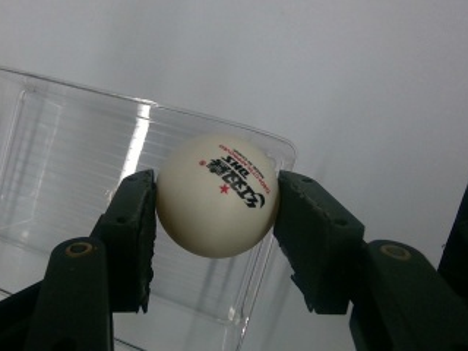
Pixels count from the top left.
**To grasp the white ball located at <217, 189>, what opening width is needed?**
3.3 cm.

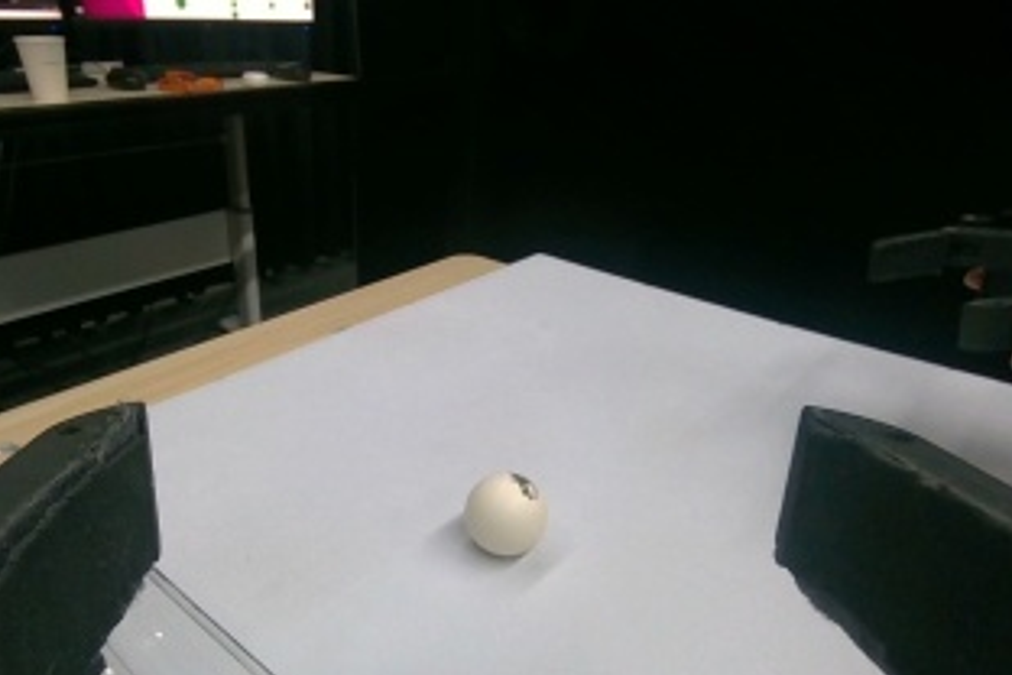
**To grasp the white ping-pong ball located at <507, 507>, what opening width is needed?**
3.8 cm.

